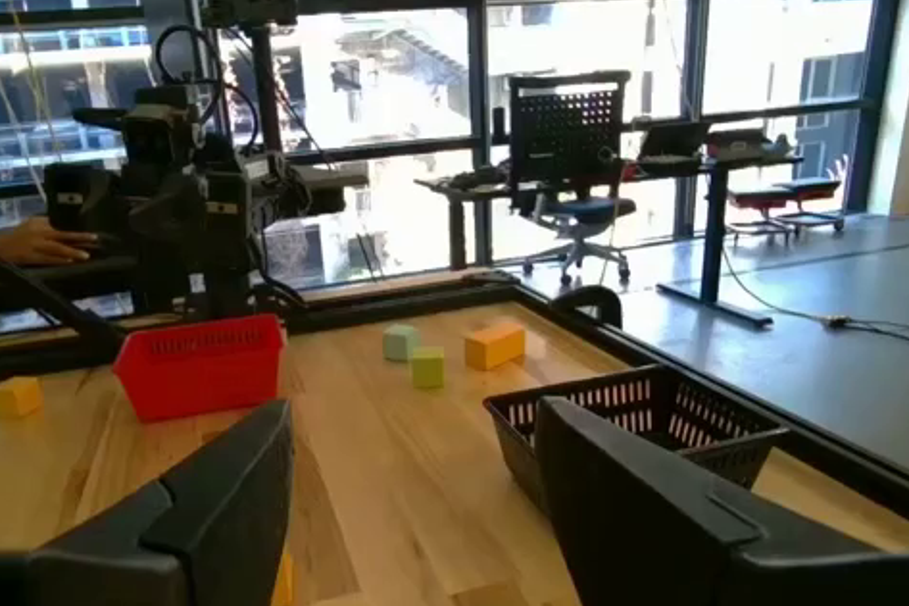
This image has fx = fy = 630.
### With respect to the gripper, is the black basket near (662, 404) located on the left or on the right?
Confirmed: right.

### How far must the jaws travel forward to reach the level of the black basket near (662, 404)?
I'd say 32.0 centimeters.

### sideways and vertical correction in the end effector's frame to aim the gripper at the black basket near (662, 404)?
It's 21.2 centimeters to the right and 17.0 centimeters down.

